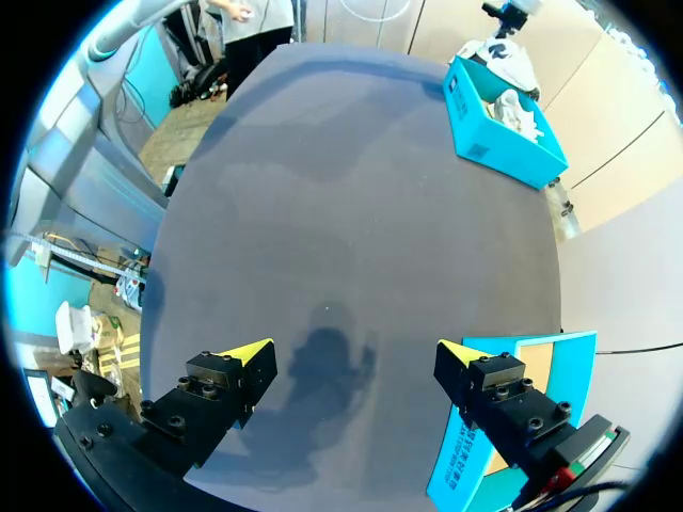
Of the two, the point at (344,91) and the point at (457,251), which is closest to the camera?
The point at (457,251)
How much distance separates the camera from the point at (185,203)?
Approx. 36.9 cm
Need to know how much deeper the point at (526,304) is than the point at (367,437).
Approx. 8.5 cm
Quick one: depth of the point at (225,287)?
Approx. 34.0 cm
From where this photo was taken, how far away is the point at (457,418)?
Approx. 29.3 cm
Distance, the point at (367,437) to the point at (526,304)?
Approx. 42.1 cm
